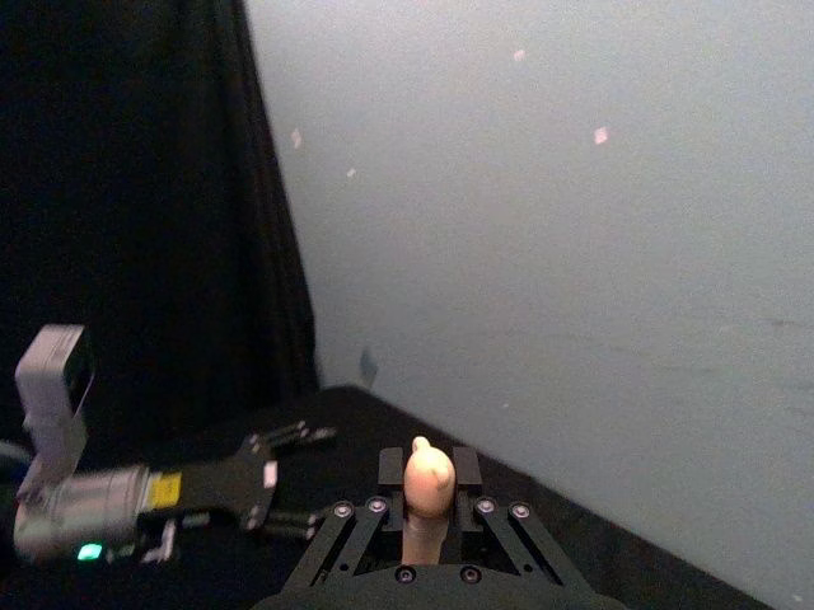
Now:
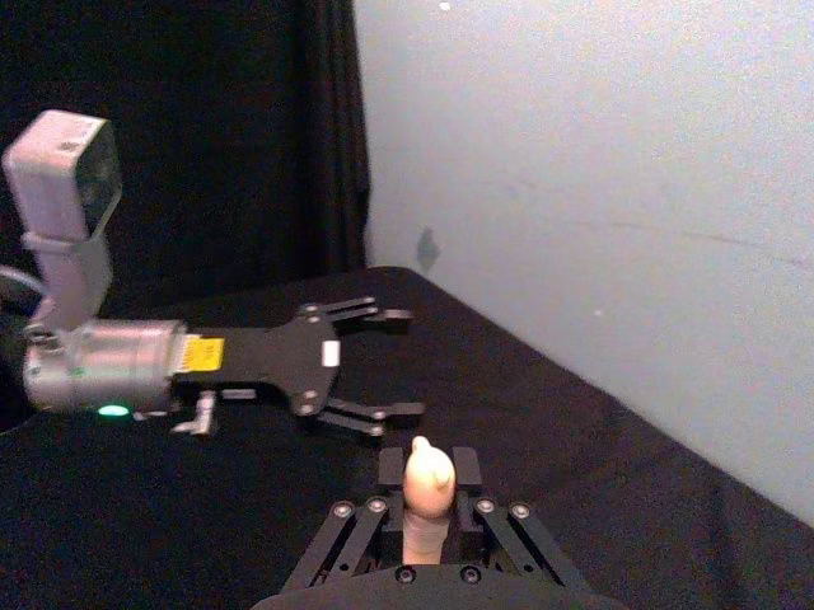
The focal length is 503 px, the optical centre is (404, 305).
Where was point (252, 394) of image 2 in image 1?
[207, 519]
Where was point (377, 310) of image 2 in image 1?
[308, 433]
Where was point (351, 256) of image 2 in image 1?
[303, 380]
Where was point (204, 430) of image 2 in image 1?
[167, 555]
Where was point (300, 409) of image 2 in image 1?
[247, 525]
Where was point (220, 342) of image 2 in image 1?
[178, 479]
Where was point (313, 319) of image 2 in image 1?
[255, 448]
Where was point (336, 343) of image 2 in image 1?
[274, 466]
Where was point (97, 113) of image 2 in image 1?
[60, 287]
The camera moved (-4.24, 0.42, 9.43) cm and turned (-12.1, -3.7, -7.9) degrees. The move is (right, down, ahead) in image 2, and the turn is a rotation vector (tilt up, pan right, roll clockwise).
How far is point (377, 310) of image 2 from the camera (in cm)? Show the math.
Match in image 1: (308, 433)
Lens distortion: small
Without the rotation = (308, 433) rotated by (12.1, 3.7, 7.9) degrees = (335, 312)
Parallax in x = 335 - 377 = -42 px
Pixels from centre = 335 - 404 = -69 px
Depth = (focal length * move right - pixels from centre * move ahead) / parallax = (503 * (-4.24) - (-69) * 9.43) / (-42) = (-2132.72 - (-650.67)) / (-42) = -1482.05 / (-42) = 35.3 cm
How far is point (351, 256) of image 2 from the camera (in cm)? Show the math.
Match in image 1: (303, 380)
Lens distortion: small
Without the rotation = (303, 380) rotated by (12.1, 3.7, 7.9) degrees = (335, 261)
Parallax in x = 335 - 351 = -16 px
Pixels from centre = 335 - 404 = -69 px
Depth = (focal length * move right - pixels from centre * move ahead) / parallax = (503 * (-4.24) - (-69) * 9.43) / (-16) = (-2132.72 - (-650.67)) / (-16) = -1482.05 / (-16) = 92.6 cm
